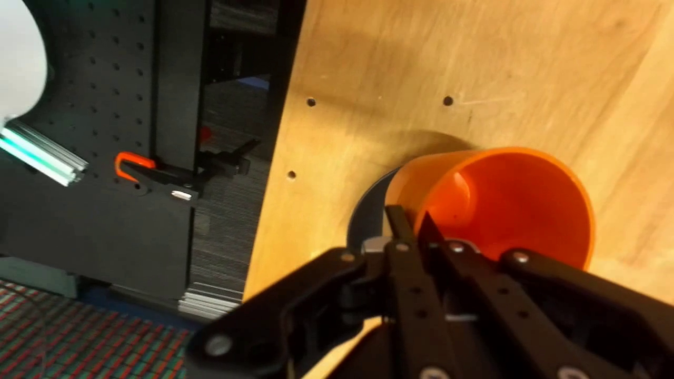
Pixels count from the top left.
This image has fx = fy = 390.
sensor-to-point at [545, 209] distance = 188 mm
sensor-to-point at [371, 155] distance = 392 mm
sensor-to-point at [150, 306] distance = 1560 mm
